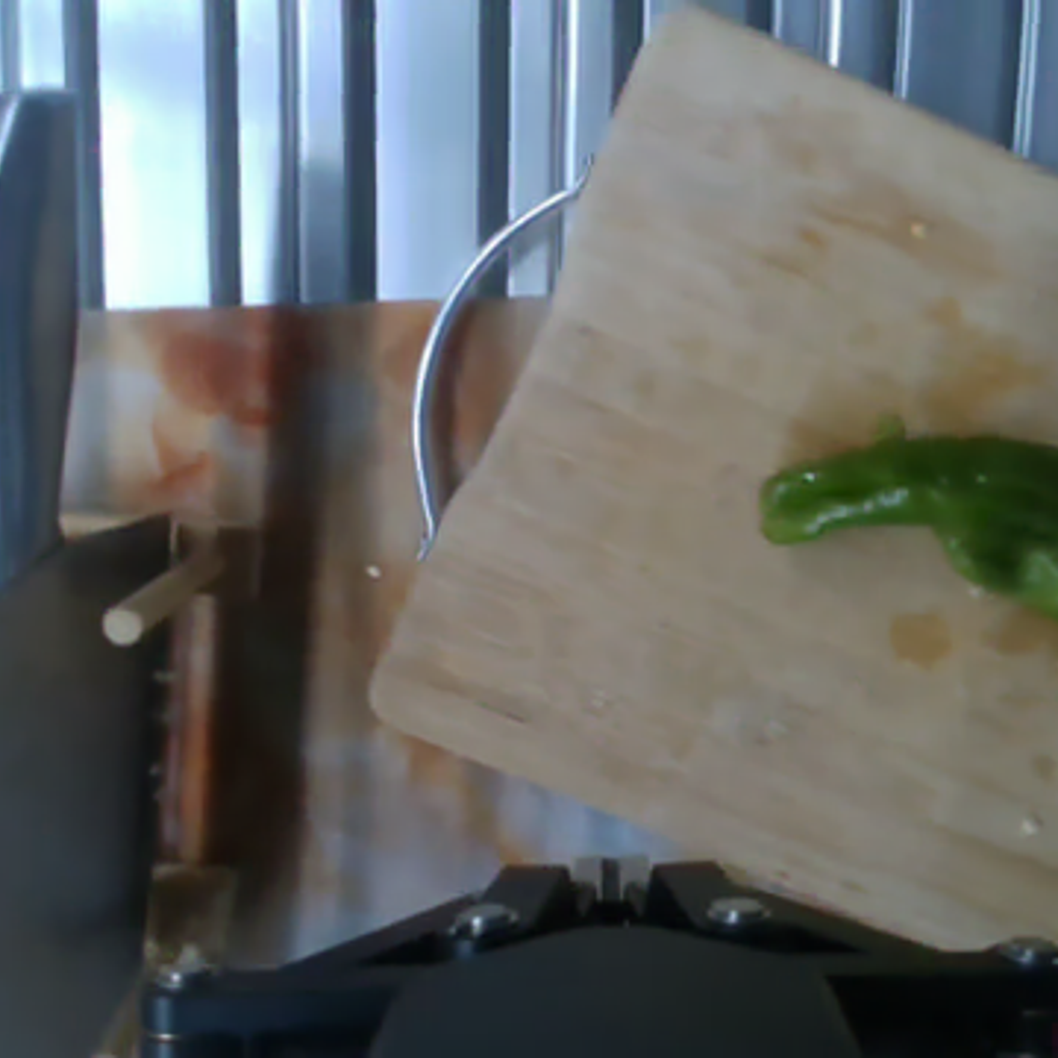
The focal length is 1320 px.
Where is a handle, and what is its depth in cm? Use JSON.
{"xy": [13, 304], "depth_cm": 30.8}
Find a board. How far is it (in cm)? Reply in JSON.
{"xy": [991, 777], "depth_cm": 42.9}
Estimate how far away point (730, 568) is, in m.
0.411
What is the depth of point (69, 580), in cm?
34.5
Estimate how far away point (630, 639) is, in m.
0.412
